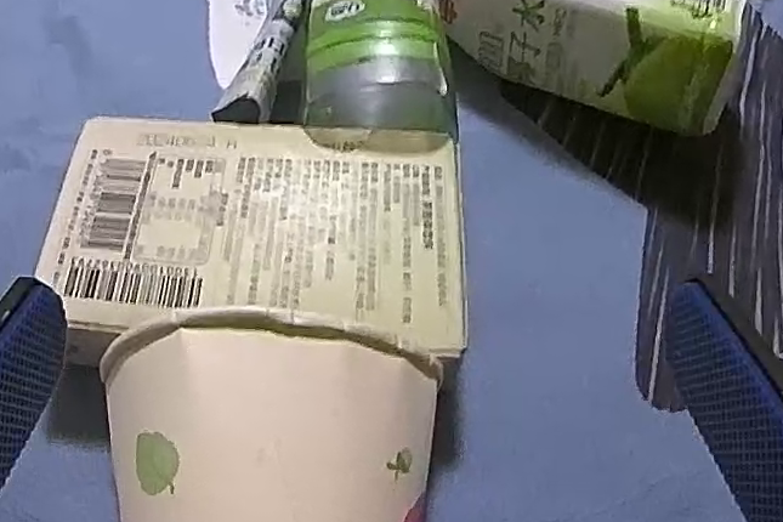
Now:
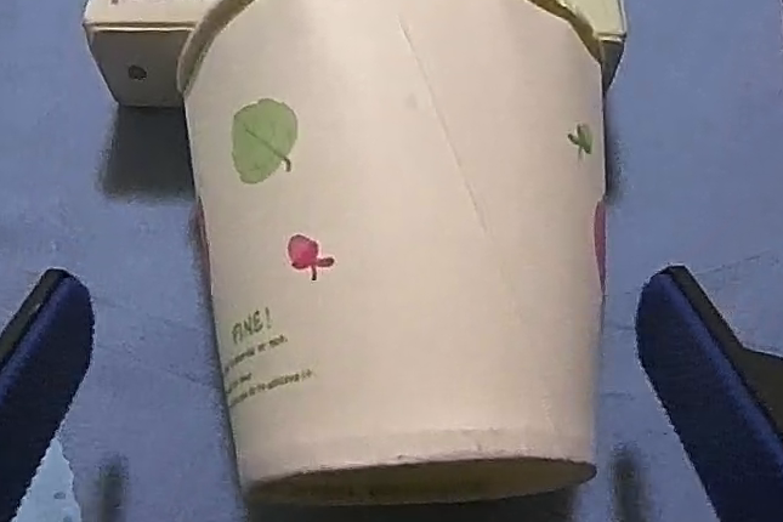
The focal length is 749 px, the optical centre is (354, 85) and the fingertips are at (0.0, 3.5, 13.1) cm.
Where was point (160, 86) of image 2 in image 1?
[90, 361]
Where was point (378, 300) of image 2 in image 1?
out of view
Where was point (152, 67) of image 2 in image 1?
[83, 348]
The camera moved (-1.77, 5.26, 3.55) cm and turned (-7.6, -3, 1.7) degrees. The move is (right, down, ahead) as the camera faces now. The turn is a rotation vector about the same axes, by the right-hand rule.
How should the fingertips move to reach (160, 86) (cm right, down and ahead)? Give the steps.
Match in image 1: (90, 361)
Lens distortion: too large to triangulate
Depth ≈ 16.9 cm
Right of the camera = (x − centre x) × depth / focal length = (160 − 354) × 16.9 / 749 = -4.4 cm
Down from the camera = (y − centre y) × depth / focal length = (86 − 85) × 16.9 / 749 = 0.0 cm
Offset = (right, down, depth) − fingertips = (-4.4, 0.0, 16.9) − (0.0, 3.5, 13.1) = (-4.4, -3.5, 3.8) cm
Would closing now pinch that exact spot? no
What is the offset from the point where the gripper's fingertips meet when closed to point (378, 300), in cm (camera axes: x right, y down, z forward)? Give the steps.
Match in image 1: out of view, so can't triangulate
Depth ≈ 9.3 cm
Right of the camera = (x − centre x) × depth / focal length = (378 − 354) × 9.3 / 749 = 0.3 cm
Down from the camera = (y − centre y) × depth / focal length = (300 − 85) × 9.3 / 749 = 2.7 cm
Offset = (right, down, depth) − fingertips = (0.3, 2.7, 9.3) − (0.0, 3.5, 13.1) = (0.3, -0.8, -3.8) cm
Would closing now pinch that exact spot? maybe
